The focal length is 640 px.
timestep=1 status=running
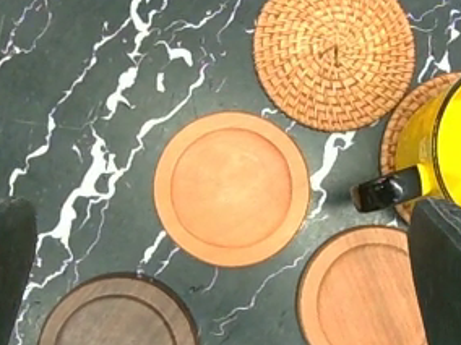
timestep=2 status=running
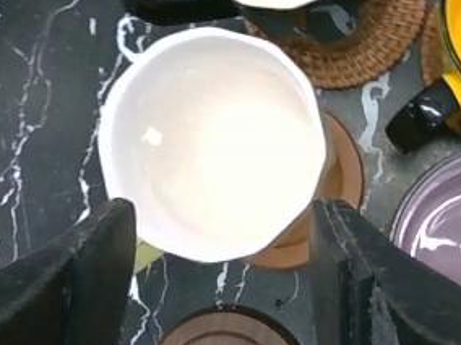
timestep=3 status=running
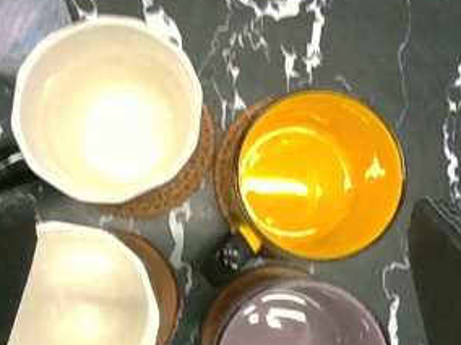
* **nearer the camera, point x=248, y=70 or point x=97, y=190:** Point x=97, y=190
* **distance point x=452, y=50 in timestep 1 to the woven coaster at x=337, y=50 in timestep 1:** 7.2 cm
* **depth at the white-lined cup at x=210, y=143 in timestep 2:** 23.2 cm
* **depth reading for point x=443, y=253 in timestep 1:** 12.4 cm
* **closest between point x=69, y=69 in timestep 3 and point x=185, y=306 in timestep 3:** Point x=69, y=69 in timestep 3
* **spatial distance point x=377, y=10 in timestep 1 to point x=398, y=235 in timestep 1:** 13.5 cm
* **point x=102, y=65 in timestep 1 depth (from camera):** 38.0 cm
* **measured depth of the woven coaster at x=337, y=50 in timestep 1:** 37.5 cm
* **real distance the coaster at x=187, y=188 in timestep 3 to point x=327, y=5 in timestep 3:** 15.4 cm
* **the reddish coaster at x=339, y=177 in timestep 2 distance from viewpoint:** 32.4 cm
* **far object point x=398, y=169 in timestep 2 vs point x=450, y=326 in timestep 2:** Point x=398, y=169 in timestep 2
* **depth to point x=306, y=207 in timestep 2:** 21.6 cm
